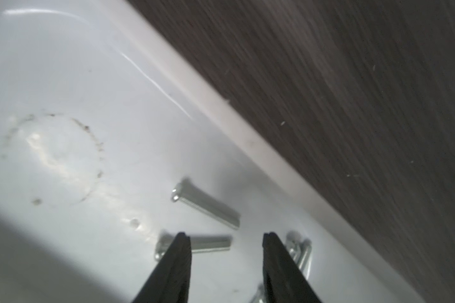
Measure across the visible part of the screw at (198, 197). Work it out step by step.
Real size ~ 4.3 cm
Edge pixels: (174, 187), (239, 216)
Apparent size = sqrt((239 - 174)**2 + (216 - 187)**2) = 71 px
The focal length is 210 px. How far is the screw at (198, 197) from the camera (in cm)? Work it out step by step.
Depth = focal length * real size / apparent size = 210 * 4.3 / 71 = 12.7 cm
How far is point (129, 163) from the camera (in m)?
0.116
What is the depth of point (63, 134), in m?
0.109
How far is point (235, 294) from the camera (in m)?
0.137
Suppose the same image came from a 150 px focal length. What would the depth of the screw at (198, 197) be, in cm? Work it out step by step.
Depth = focal length * real size / apparent size = 150 * 4.3 / 71 = 9.1 cm
